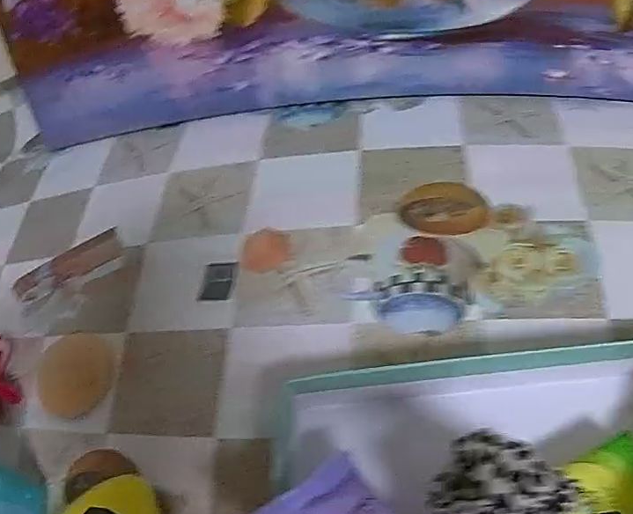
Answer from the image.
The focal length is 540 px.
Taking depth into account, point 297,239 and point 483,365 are 0.134 meters apart.
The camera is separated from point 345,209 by 0.317 meters.
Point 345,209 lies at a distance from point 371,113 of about 0.087 meters.
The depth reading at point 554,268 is 0.268 meters.
